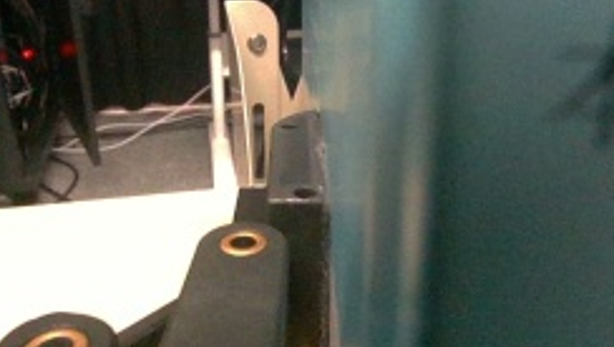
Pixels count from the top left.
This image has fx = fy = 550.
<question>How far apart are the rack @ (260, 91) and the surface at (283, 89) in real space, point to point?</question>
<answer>roughly 0.7 inches</answer>
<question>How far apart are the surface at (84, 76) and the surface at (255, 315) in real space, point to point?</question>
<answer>roughly 57.6 inches</answer>
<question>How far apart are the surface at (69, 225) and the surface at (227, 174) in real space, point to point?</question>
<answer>roughly 49.7 inches</answer>
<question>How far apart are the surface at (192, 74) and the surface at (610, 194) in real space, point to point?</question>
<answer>roughly 80.4 inches</answer>
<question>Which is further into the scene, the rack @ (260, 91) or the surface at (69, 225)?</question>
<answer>the surface at (69, 225)</answer>
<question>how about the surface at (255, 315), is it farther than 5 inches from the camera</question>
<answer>no</answer>
